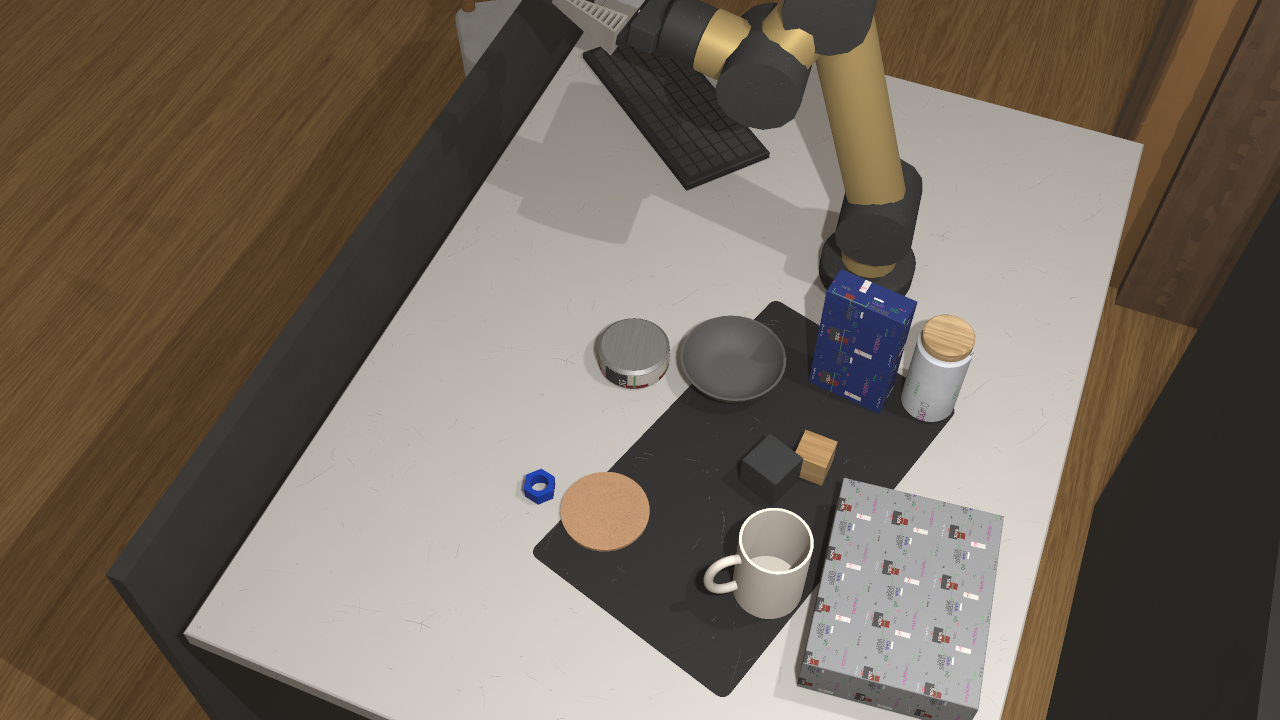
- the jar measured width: 0.06 meters
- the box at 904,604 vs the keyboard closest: the box
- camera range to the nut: 1.43 meters
